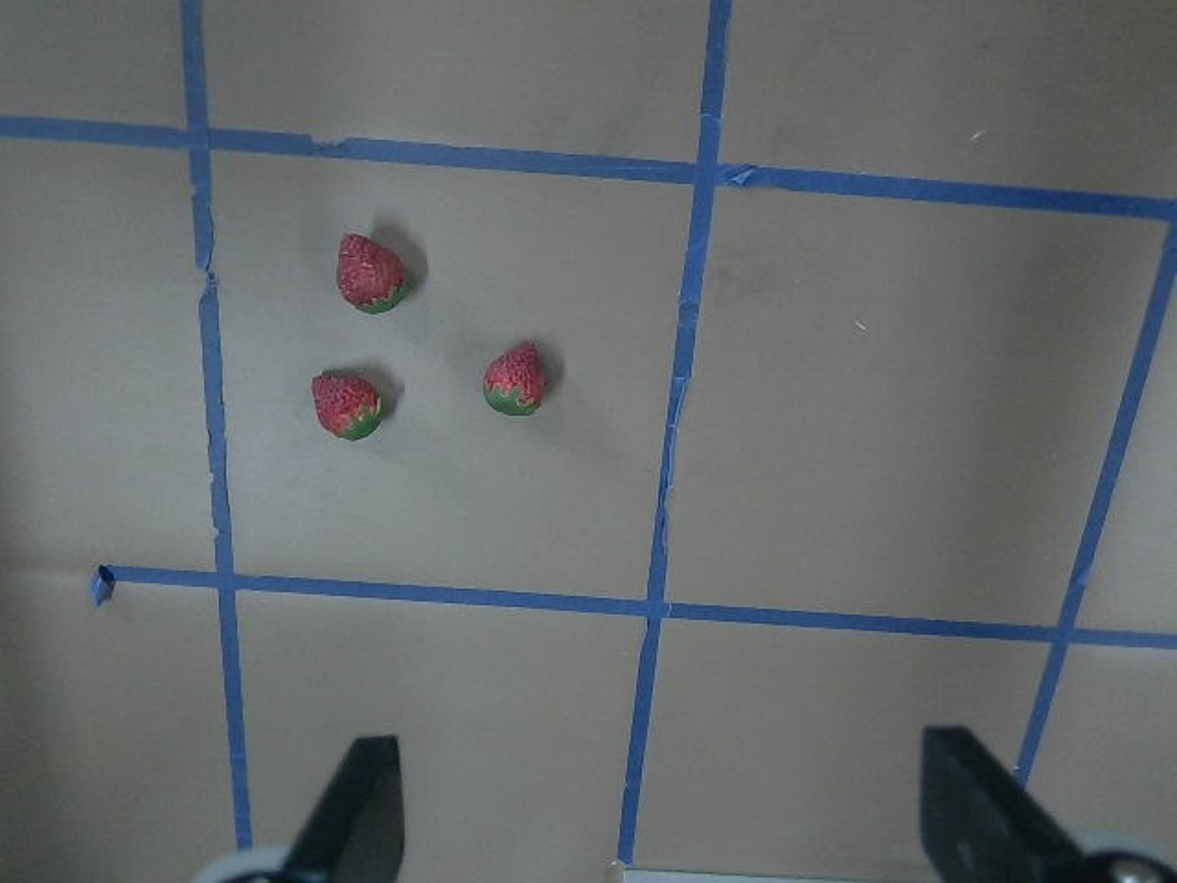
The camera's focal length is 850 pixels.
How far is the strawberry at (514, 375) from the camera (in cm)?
42.5
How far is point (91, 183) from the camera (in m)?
0.41
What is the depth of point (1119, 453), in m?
0.45
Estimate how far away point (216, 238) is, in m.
0.42
